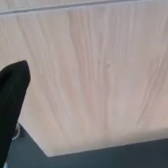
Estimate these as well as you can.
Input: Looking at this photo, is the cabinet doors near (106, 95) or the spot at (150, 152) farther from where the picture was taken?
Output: spot at (150, 152)
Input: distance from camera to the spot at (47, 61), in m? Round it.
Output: 0.50
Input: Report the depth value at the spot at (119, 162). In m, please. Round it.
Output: 1.04
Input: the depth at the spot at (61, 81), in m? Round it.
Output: 0.57
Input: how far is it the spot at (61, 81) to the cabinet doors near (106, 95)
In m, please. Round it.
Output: 0.12
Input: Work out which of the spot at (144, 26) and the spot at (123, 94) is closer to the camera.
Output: spot at (144, 26)
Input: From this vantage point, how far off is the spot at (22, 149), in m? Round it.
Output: 1.08
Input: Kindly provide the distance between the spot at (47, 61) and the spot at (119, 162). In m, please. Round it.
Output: 0.65
